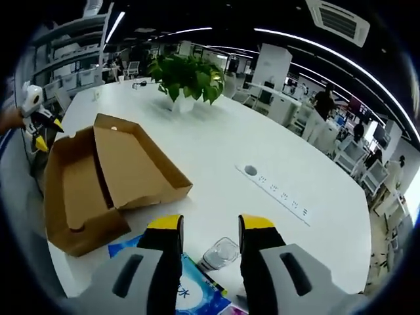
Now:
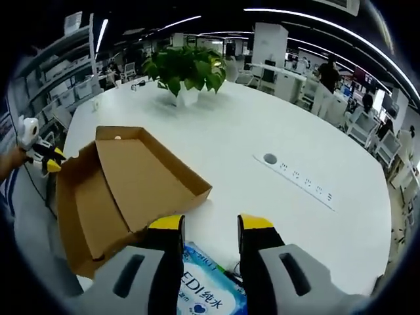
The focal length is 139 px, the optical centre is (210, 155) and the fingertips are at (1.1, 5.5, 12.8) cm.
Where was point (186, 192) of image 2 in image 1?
[167, 185]
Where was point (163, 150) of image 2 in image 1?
[153, 147]
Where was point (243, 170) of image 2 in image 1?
[224, 176]
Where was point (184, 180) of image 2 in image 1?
[168, 176]
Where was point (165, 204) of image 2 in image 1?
[147, 190]
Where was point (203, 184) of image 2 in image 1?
[185, 181]
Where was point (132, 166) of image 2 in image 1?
[124, 155]
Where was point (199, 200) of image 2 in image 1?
[179, 195]
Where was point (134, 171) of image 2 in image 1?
[125, 159]
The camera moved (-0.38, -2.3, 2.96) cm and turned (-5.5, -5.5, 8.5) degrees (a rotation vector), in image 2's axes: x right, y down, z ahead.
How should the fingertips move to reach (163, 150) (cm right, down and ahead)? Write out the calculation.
Match in image 1: (153, 147)
Lens distortion: small
Corrected for the turn = (153, 147) rotated by (5.5, 5.5, -8.5) degrees = (166, 141)
Parallax in y = 141 - 150 = -9 px, too small to triangulate
Estimated depth ≈ 32.4 cm
Right of the camera ≈ -11.6 cm
Down from the camera ≈ -1.1 cm
Offset = (right, down, depth) - fingertips = (-11.6, -1.1, 32.4) - (1.1, 5.5, 12.8) = (-12.7, -6.6, 19.6) cm
If I closed now, would that point be between the fingertips? no
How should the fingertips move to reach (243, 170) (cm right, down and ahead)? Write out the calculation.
Match in image 1: (224, 176)
Lens distortion: too large to triangulate
Estimated depth ≈ 33.3 cm
Right of the camera ≈ 8.1 cm
Down from the camera ≈ 3.8 cm
Offset = (right, down, depth) - fingertips = (8.1, 3.8, 33.3) - (1.1, 5.5, 12.8) = (7.0, -1.7, 20.5) cm
If I closed now, would that point be between the fingertips? no
